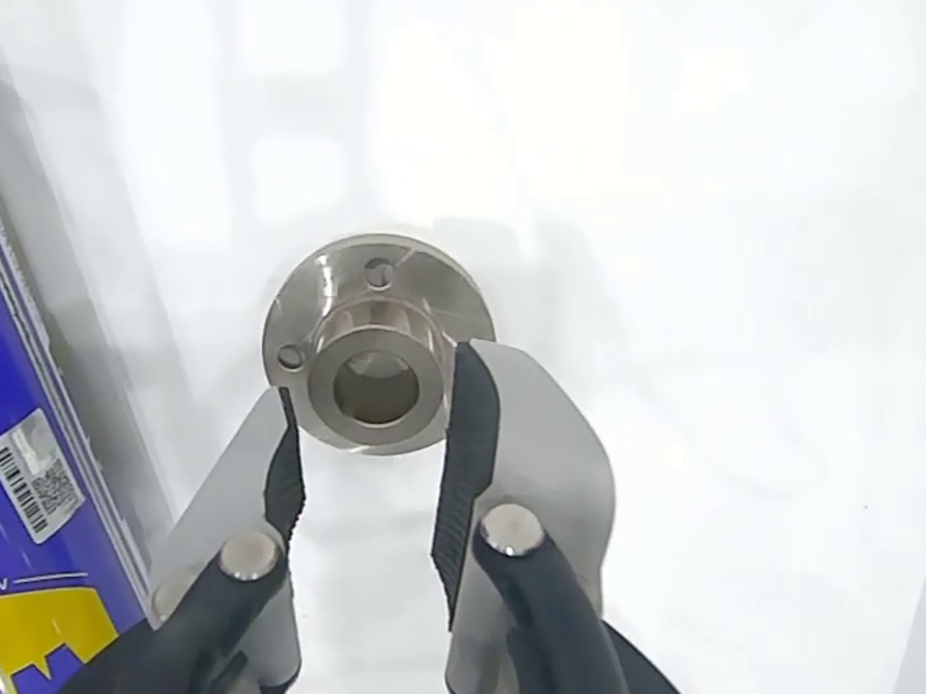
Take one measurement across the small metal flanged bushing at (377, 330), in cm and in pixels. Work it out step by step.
Actual size ≈ 5.0 cm
Opposite edges: (321, 441), (423, 243)
Size in pixels = √((423 - 321)² + (441 - 243)²) = 223 px
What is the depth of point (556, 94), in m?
0.13
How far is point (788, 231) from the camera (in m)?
0.14
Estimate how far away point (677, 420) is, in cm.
16.8
